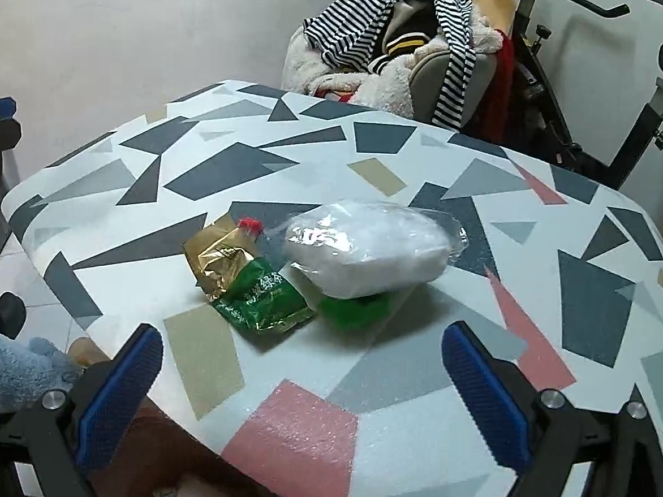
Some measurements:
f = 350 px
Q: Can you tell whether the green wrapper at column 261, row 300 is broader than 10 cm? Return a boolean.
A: False
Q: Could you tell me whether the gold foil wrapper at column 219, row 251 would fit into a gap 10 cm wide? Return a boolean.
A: True
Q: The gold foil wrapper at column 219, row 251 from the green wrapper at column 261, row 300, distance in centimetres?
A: 5.0 cm
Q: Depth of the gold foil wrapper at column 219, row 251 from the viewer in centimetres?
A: 26.2 cm
